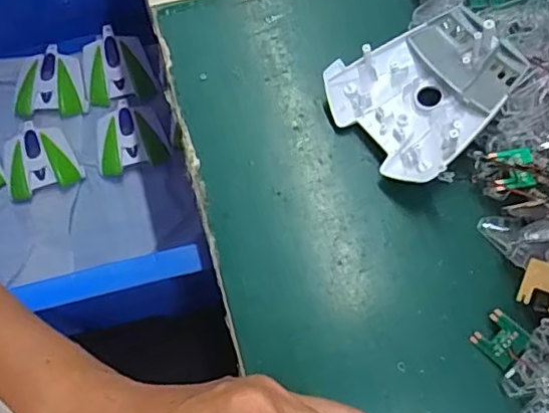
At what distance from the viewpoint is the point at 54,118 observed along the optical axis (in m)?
0.828

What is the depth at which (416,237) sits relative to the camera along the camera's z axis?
0.367 metres

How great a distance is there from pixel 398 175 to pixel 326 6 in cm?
14.4

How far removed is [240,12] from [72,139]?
46.9 cm

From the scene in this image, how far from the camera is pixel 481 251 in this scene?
0.360 m

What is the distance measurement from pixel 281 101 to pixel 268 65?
3.0 centimetres

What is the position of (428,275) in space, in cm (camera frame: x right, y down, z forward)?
(9.4, 4.2, 35.6)

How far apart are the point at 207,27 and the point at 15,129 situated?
50.6cm

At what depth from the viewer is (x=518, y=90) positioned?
36.4 cm

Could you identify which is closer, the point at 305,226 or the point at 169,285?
the point at 305,226

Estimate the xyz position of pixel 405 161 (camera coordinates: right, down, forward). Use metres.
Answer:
(0.083, -0.028, 0.367)

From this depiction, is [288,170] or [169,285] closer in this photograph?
[288,170]

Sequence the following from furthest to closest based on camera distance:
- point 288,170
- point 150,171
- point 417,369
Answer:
point 150,171
point 288,170
point 417,369

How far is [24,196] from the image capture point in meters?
0.789

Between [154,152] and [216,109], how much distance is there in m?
0.414

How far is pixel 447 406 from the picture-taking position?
0.329 metres

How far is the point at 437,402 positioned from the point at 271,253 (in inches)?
5.16

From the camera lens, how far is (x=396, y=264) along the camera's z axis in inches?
14.16

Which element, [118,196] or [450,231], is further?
[118,196]

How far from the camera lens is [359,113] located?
1.267 feet

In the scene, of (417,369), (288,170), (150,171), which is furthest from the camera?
(150,171)

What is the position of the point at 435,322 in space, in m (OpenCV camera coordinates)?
(0.096, 0.069, 0.345)

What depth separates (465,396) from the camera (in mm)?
330
